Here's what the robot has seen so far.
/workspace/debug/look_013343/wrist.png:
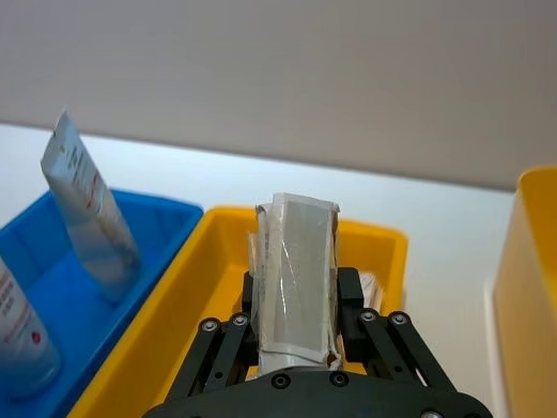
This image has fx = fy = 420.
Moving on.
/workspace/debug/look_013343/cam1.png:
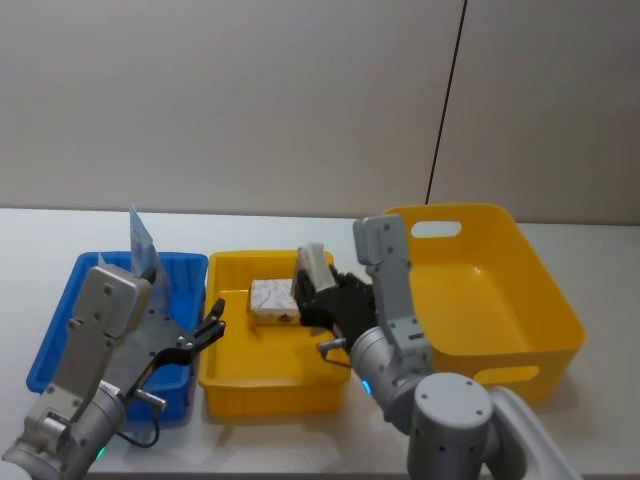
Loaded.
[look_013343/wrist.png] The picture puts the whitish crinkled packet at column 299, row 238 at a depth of 14.8 cm.
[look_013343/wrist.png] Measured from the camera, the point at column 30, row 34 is 55.3 cm away.
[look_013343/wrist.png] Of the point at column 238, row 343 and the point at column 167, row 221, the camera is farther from the point at column 167, row 221.
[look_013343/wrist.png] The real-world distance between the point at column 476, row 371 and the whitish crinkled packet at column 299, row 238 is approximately 24.1 cm.
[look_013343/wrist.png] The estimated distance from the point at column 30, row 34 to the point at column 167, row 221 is 36.6 cm.
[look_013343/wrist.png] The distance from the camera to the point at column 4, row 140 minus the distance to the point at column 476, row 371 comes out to 33.9 cm.
